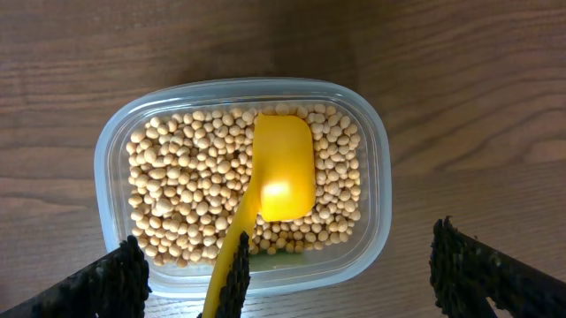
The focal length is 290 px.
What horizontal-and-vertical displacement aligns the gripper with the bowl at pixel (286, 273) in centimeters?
Right by 0.3 centimetres, down by 5.9 centimetres.
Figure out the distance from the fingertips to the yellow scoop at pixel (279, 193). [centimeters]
About 5.8 centimetres.
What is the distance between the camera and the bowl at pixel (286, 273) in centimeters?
About 16.6 centimetres.
